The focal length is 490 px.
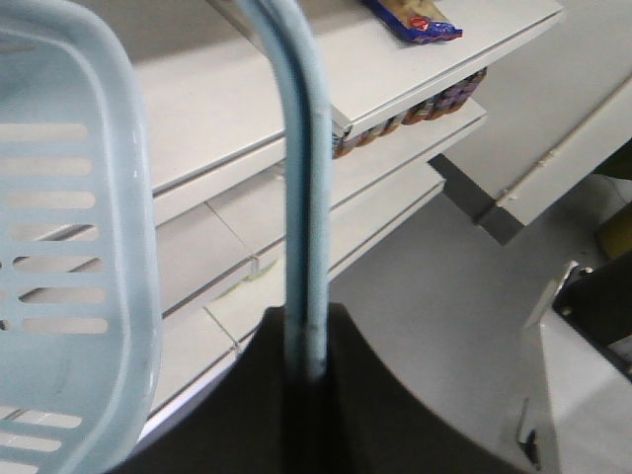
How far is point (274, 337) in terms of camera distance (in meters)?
0.100

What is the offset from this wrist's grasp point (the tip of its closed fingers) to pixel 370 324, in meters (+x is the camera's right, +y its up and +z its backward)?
(0.167, -0.241, -1.121)

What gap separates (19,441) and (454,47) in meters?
0.789

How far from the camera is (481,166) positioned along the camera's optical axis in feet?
4.855

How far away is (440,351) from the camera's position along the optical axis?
1.271 meters

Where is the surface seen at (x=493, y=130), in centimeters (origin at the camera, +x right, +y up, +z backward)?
(53.9, 24.9, -140.4)

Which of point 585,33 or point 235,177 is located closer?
point 235,177

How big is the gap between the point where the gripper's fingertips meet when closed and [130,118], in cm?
16.6

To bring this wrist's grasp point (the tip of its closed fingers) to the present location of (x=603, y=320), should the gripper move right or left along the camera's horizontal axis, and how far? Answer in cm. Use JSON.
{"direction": "right", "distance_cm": 25.2}

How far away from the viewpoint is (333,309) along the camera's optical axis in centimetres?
11.0

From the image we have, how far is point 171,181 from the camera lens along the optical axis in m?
0.435

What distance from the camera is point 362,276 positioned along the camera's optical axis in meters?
1.324

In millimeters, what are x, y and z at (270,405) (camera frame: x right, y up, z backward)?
(-5, -29, -77)

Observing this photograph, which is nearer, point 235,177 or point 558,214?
point 235,177

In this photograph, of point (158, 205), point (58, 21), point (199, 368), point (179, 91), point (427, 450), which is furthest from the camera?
point (199, 368)

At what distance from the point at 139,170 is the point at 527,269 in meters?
1.571

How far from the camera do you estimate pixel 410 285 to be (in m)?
1.351

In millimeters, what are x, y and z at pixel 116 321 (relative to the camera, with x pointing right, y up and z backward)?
(-99, -54, -258)

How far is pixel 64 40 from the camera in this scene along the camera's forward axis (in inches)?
8.45

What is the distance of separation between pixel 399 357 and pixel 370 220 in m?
0.348

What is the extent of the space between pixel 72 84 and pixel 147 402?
0.158m

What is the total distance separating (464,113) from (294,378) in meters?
1.361

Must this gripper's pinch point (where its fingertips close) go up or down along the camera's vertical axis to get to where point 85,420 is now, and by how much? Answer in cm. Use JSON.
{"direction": "down", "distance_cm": 6.8}

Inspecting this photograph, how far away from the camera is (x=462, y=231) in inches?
61.39

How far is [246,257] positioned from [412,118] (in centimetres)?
60.1

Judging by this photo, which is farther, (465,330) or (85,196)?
(465,330)

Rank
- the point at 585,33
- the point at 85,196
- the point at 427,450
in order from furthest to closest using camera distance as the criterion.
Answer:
the point at 585,33, the point at 85,196, the point at 427,450
